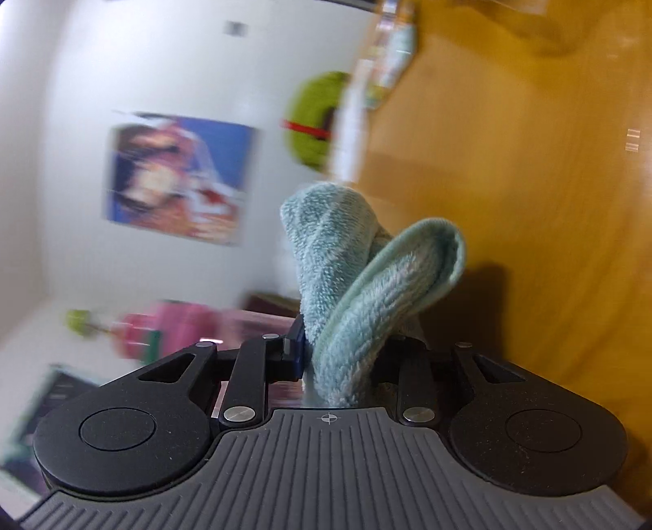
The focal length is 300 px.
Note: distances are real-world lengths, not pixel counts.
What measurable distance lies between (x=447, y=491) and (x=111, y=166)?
6.658 ft

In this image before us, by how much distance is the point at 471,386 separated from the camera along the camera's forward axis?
0.217 feet

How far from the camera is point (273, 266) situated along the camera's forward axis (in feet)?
5.89

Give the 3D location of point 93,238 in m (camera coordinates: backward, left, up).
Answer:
(-1.554, 1.591, 0.139)

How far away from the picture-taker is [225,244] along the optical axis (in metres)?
1.70

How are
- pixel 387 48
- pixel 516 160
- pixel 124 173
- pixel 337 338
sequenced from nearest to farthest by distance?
pixel 337 338, pixel 516 160, pixel 387 48, pixel 124 173

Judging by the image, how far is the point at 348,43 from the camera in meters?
1.35

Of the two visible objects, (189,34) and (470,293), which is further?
(189,34)

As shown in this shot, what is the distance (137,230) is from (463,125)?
1914mm

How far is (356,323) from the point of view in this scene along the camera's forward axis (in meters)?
0.09

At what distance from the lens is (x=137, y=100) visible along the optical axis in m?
1.31

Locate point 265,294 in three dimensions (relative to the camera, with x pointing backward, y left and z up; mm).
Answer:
(-1794, 414, -211)

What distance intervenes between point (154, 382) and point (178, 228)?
1.80m

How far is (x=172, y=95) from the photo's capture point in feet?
4.39

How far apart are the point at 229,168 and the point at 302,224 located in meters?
1.60

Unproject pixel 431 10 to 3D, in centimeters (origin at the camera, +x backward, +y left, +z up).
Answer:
(-23.4, -10.5, 27.0)

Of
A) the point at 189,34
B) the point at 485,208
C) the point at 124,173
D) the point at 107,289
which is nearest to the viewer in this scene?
the point at 485,208

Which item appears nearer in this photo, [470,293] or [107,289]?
[470,293]

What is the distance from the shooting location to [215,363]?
0.08 metres

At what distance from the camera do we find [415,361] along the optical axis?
7.9 centimetres

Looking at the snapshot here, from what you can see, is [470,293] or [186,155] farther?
[186,155]

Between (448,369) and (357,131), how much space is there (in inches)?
17.36

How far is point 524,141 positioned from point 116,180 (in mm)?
1983
